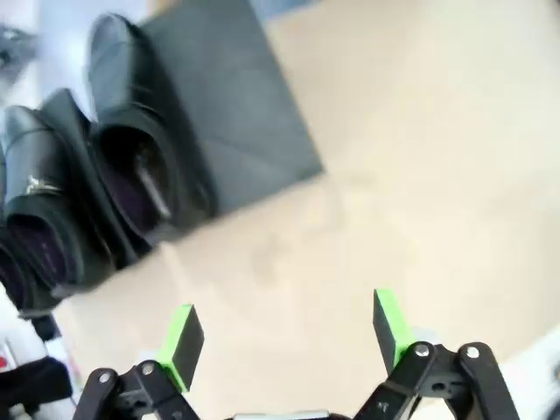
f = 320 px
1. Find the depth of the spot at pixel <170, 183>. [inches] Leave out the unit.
10.1
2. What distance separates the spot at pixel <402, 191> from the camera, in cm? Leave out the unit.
36.3
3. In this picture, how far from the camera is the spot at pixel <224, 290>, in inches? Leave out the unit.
15.5
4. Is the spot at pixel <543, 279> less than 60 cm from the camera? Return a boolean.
True
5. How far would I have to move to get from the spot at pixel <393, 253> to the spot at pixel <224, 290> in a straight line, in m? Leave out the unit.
0.215
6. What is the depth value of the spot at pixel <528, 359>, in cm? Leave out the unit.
32.5
